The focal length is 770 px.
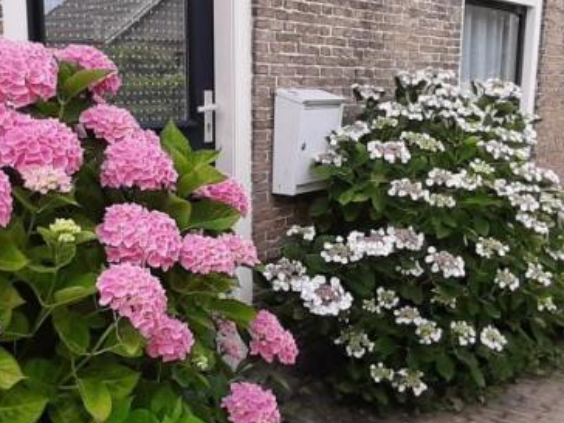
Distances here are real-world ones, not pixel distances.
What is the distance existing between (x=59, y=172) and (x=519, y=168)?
3063mm

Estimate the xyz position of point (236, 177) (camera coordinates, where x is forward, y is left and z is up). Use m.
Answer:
(3.93, 0.24, 0.17)

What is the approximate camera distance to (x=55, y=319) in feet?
6.33

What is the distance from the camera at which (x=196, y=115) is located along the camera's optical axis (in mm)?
3883

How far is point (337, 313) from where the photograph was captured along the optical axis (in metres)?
3.74

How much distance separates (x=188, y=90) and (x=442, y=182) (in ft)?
4.55

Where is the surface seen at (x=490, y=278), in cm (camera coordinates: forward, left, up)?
(411, -109, -36)

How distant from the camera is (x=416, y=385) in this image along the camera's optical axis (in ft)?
12.5

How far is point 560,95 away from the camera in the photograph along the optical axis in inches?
301

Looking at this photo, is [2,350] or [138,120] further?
[138,120]

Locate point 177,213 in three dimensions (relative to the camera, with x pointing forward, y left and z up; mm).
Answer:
(2347, 327, -6)

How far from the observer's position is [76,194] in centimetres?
227

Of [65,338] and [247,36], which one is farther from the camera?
[247,36]

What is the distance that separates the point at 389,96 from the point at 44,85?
10.1ft

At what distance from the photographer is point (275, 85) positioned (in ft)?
13.3

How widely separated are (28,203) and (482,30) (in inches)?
208

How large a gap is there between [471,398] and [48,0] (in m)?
2.87

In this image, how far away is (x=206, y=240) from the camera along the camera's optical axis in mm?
2216

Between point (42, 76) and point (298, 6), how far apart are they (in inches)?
86.3

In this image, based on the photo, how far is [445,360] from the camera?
395 centimetres
